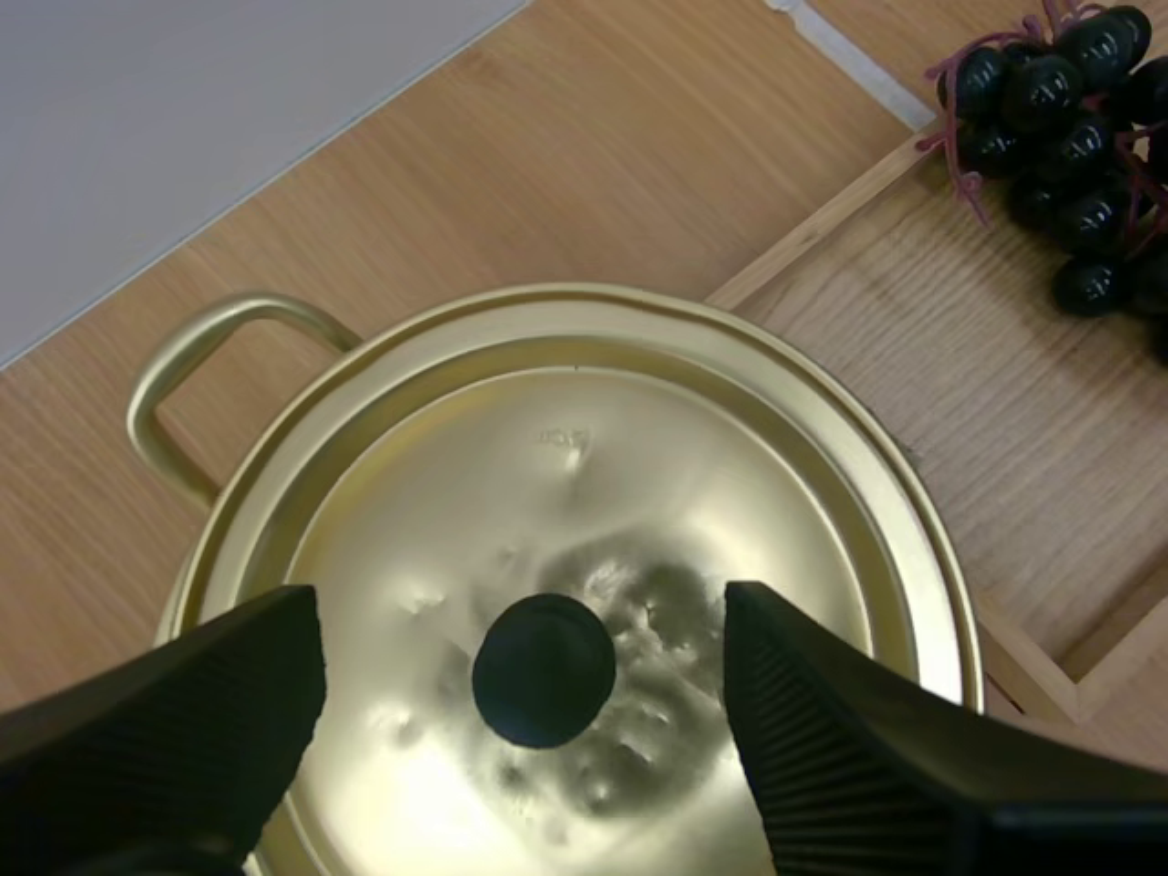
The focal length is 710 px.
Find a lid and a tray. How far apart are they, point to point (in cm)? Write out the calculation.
Lid: at (623, 451), depth ≈ 16.2 cm
Tray: at (1028, 411), depth ≈ 22.9 cm
Offset in the image plane ≈ 13.5 cm
Depth offset = 22.9 - 16.2 = 6.7 cm
Total distance = sqrt(offset in the image plane^2 + depth offset^2) = sqrt(13.5^2 + 6.7^2) = 15.1 cm
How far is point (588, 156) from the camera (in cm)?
26.4
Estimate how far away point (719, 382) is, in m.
0.162
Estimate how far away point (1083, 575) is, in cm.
21.6
